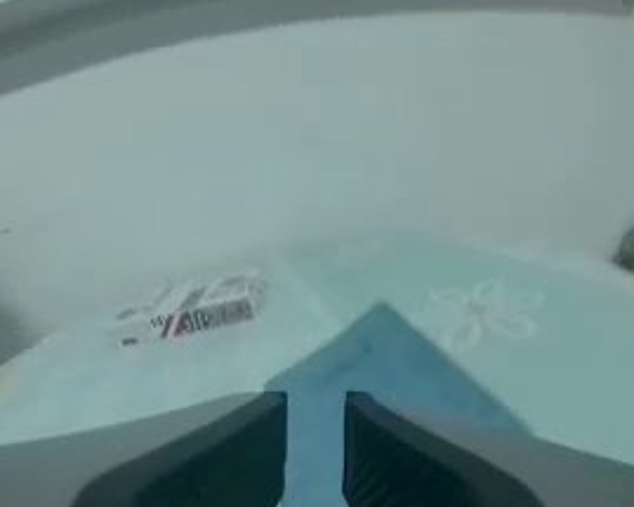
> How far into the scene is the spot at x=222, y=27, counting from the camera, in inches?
31.9 in
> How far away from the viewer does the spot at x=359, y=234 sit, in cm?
100.7 cm
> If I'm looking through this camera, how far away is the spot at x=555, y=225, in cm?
121.1 cm
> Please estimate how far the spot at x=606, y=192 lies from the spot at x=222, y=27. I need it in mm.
1614 mm
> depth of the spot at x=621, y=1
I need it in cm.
115.9 cm
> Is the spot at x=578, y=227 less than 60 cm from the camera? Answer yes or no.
no
